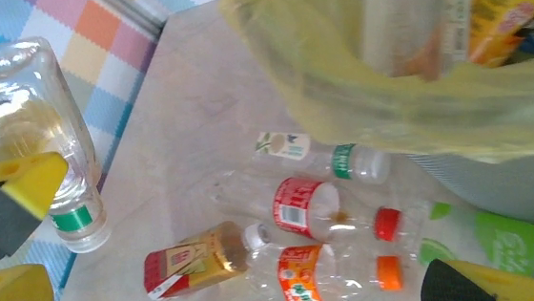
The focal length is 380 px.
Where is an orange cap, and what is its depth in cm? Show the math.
Location: (389, 265)
Edges: (390, 256), (390, 290)
Apparent span = 290 - 256 = 34 px
Physical span ~ 2.9 cm
Distance = focal length * physical span / apparent span = 380 * 2.9 / 34 = 32.4 cm
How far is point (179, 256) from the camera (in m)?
0.469
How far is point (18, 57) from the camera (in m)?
0.243
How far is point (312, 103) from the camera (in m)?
0.146
